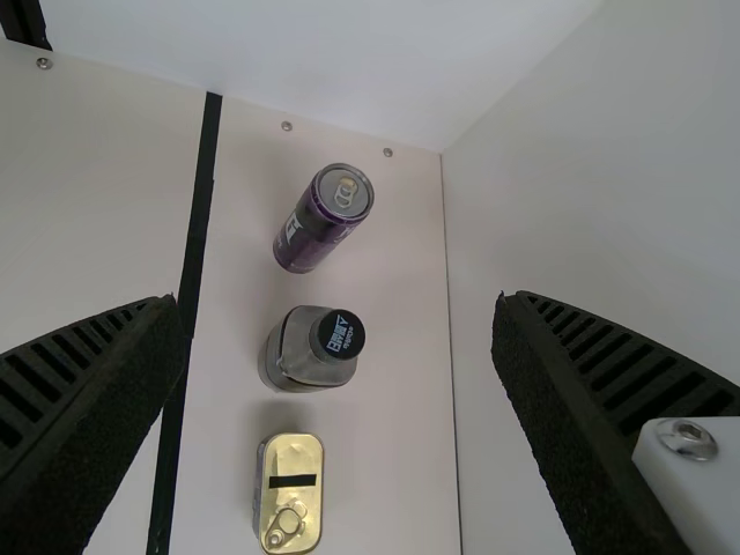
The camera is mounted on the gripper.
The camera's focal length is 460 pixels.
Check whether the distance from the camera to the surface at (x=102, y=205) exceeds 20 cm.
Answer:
Yes
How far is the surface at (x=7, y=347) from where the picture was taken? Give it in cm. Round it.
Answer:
Estimated at 39 cm.
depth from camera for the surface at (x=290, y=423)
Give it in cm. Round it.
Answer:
It's 46 cm away.
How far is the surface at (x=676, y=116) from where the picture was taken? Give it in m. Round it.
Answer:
It's roughly 0.34 m from the lens.
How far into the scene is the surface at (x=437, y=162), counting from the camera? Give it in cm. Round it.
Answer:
65 cm, roughly.
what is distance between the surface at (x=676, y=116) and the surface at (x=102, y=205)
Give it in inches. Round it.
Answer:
Around 20 in.
